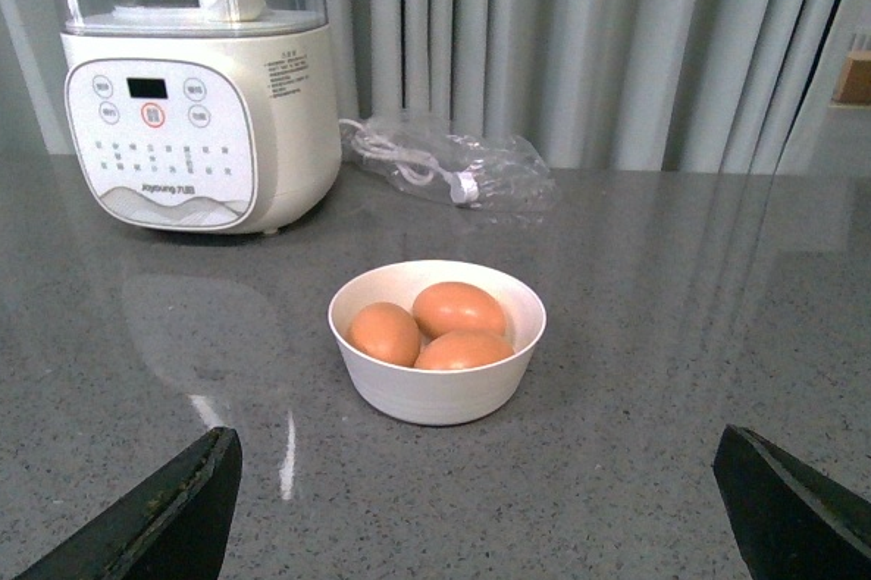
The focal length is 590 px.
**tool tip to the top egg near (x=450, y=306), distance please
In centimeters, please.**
24.4 centimeters

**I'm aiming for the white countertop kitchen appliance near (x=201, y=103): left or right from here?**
left

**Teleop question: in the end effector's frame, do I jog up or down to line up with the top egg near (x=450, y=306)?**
down

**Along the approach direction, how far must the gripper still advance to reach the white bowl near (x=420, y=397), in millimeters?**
152 millimeters

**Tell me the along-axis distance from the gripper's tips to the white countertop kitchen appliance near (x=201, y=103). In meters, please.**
0.371 meters

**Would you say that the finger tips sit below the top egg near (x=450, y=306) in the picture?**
yes

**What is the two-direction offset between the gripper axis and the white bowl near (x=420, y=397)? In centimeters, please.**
left 0.8 centimeters, down 11.0 centimeters

